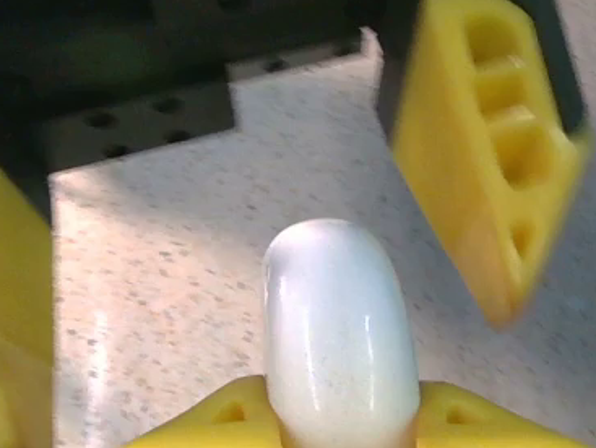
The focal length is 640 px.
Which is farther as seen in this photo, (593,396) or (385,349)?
(593,396)

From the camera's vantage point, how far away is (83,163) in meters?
0.163

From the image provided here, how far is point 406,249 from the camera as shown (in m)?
0.346

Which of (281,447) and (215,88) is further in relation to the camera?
(215,88)

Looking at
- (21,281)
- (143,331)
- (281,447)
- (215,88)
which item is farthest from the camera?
(143,331)

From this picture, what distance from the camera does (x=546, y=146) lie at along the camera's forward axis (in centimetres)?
11.7

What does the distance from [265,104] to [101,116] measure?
0.253 meters

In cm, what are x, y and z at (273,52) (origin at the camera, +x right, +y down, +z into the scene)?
(-0.6, -4.2, 15.5)

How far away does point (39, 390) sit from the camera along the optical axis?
0.397 ft

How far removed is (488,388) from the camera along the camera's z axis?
0.308 meters

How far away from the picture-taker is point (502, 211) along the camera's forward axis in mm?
117

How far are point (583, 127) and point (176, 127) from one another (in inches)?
3.84

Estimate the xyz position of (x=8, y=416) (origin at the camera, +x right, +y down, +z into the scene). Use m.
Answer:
(-0.046, 0.031, 0.107)

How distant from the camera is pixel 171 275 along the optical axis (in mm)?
349

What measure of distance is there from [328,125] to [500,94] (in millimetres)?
271

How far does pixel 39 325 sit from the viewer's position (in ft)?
0.420

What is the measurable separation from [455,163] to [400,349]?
0.056 meters

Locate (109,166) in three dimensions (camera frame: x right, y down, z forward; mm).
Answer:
(-111, -35, 385)

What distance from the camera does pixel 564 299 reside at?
32.6 cm

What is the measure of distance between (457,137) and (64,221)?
29.6cm

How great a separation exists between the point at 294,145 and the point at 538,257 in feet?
0.908

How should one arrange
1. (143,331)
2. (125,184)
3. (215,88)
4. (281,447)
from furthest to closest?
(125,184) > (143,331) > (215,88) > (281,447)

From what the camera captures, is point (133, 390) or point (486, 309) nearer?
point (486, 309)
